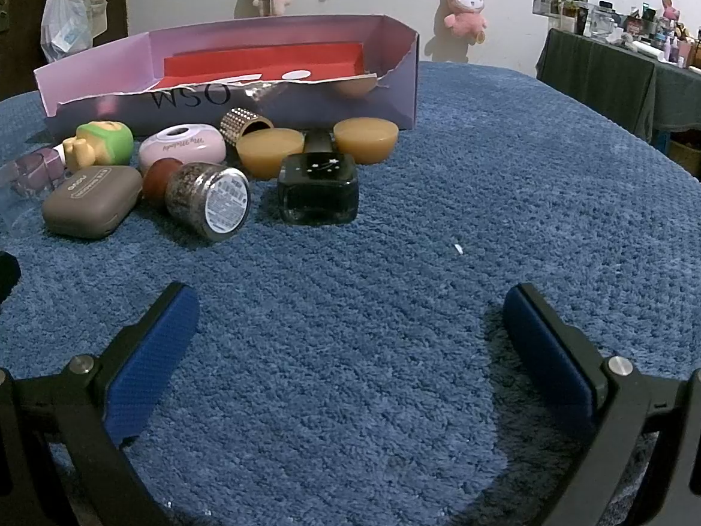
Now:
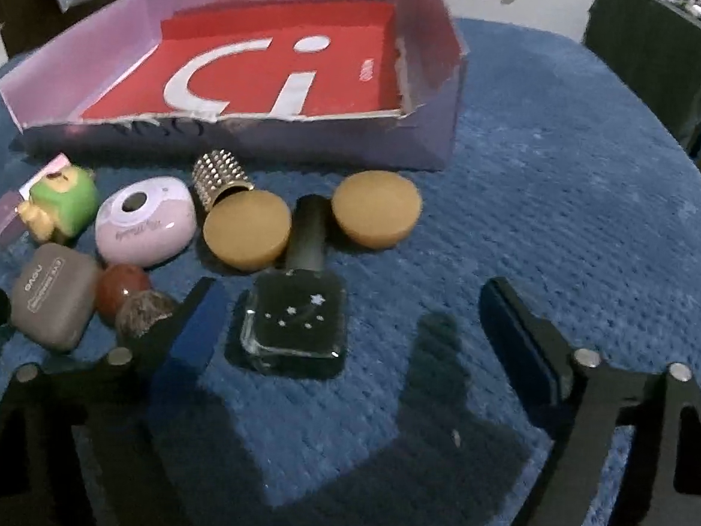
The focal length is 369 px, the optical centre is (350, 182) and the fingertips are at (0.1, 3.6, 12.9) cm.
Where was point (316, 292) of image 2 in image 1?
[332, 157]
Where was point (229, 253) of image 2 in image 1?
[257, 153]
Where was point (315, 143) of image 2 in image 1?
[314, 113]
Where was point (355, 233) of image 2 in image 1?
[353, 143]
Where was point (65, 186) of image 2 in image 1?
[111, 127]
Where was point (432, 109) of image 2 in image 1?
[399, 76]
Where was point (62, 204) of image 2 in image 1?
[108, 139]
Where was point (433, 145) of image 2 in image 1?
[402, 108]
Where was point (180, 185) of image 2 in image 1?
[213, 127]
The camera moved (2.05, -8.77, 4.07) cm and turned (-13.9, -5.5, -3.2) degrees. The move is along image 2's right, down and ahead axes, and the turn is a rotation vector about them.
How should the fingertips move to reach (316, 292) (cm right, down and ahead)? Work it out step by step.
Match in image 1: (332, 157)
Lens distortion: small
With the camera's turn undone = (332, 157) rotated by (13.9, 5.5, 3.2) degrees = (372, 64)
Parallax in y = 64 - 292 = -228 px
Pixels from centre = 64 - 182 = -118 px
Depth = (focal length × move down - pixels from centre × move ahead) / parallax = (369 × (-8.77) - (-118) × 4.07) / (-228) = (-3236.13 - (-480.26)) / (-228) = -2755.87 / (-228) = 12.1 cm
Right of the camera = (x - centre x) × depth / focal length = (316 - 350) × 12.1 / 369 = -1.1 cm
Down from the camera = (y - centre y) × depth / focal length = (292 - 182) × 12.1 / 369 = 3.6 cm
From the fingertips = (right, down, depth) - fingertips = (-1.1, 3.6, 12.1) - (0.1, 3.6, 12.9) = (-1.2, 0.0, -0.8) cm
Between the fingers? yes
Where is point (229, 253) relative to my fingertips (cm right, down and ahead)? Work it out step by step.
Match in image 1: (257, 153)
Lens distortion: small
With the camera's turn undone = (257, 153) rotated by (13.9, 5.5, 3.2) degrees = (295, 56)
Parallax in y = 56 - 253 = -197 px
Pixels from centre = 56 - 182 = -126 px
Depth = (focal length × move down - pixels from centre × move ahead) / parallax = (369 × (-8.77) - (-126) × 4.07) / (-197) = (-3236.13 - (-512.82)) / (-197) = -2723.31 / (-197) = 13.8 cm
Right of the camera ≈ -4.8 cm
Down from the camera ≈ 2.8 cm
From the fingertips = (right, down, depth) - fingertips = (-4.8, 2.8, 13.8) - (0.1, 3.6, 12.9) = (-4.9, -0.8, 0.9) cm
Between the fingers? maybe
